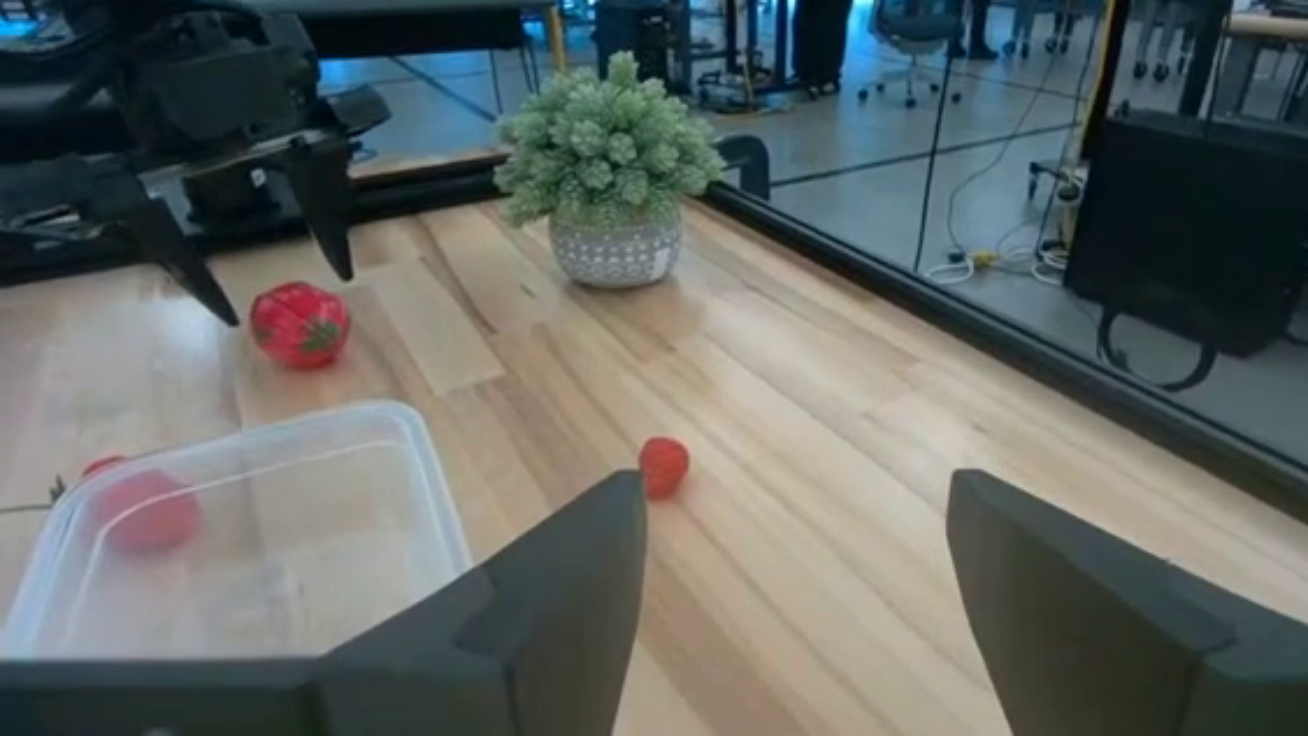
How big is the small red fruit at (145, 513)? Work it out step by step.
Physical size ~ 3.2 cm
Endpoints: (127, 476), (163, 549)
Apparent size = sqrt((163 - 127)**2 + (549 - 476)**2) = 81 px
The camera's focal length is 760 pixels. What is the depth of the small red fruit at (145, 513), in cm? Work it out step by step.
Depth = focal length * physical size / apparent size = 760 * 3.2 / 81 = 30.0 cm
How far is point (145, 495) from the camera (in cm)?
27.9
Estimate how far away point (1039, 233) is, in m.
2.806
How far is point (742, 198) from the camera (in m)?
0.664
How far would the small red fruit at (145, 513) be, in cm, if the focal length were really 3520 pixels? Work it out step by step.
Depth = focal length * physical size / apparent size = 3520 * 3.2 / 81 = 139.1 cm
